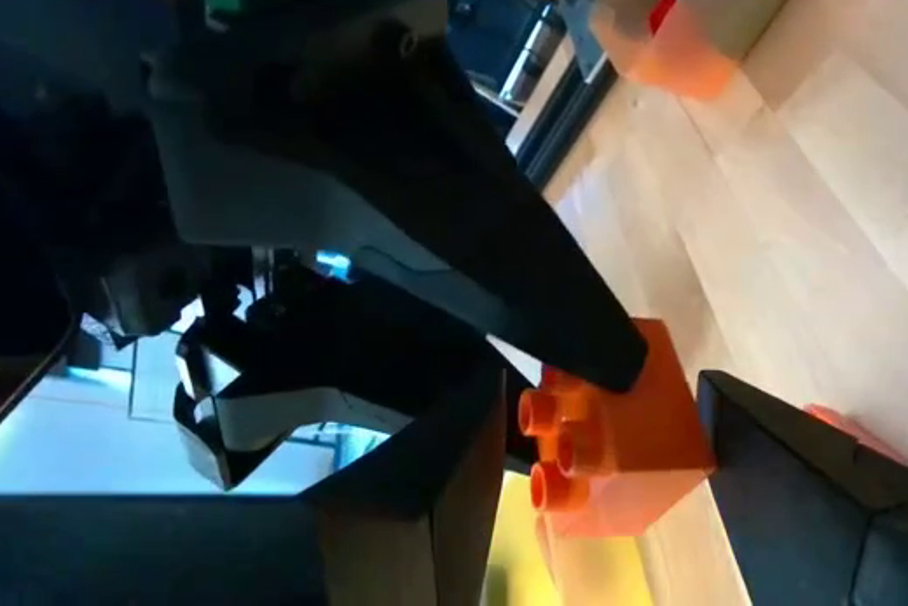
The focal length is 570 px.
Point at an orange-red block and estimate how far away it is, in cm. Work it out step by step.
Position in the image: (625, 451)
Opposite edges: (535, 465), (694, 405)
Size in the image = √((694 − 535)² + (465 − 405)²) = 170 px
Real size ≈ 3.0 cm
Depth = focal length × real size ÷ size in the image = 570 × 3.0 ÷ 170 = 10.1 cm
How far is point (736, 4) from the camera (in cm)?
34.3
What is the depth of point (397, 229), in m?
0.087
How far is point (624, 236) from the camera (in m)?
0.444
